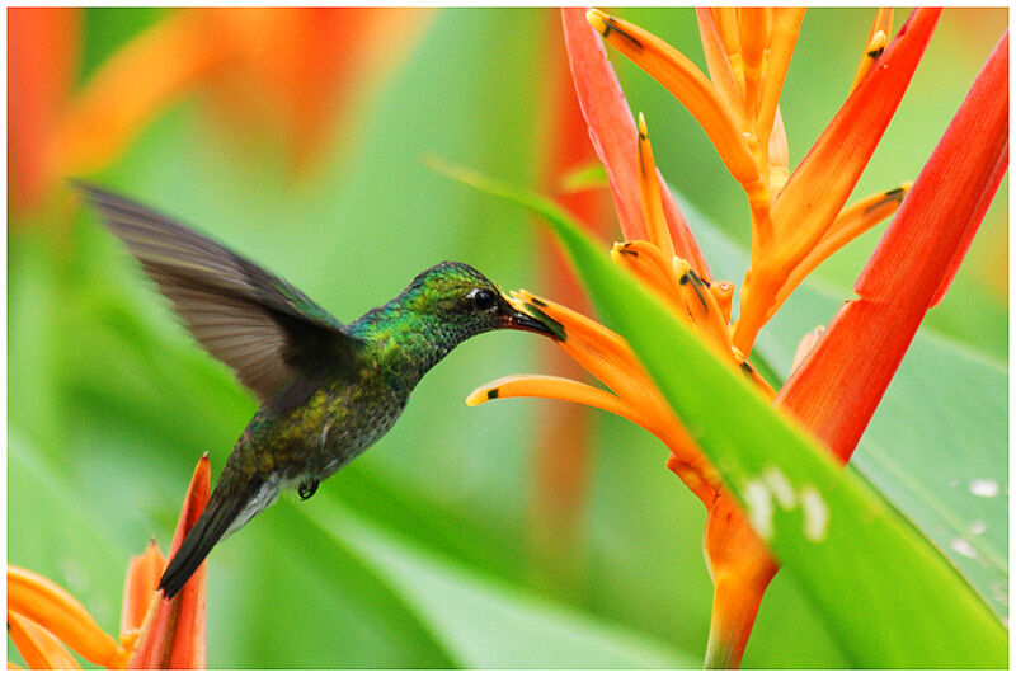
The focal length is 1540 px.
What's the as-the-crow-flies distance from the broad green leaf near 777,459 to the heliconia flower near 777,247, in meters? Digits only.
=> 0.047
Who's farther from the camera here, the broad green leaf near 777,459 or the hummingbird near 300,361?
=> hummingbird
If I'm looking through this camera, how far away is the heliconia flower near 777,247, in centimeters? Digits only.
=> 27.4
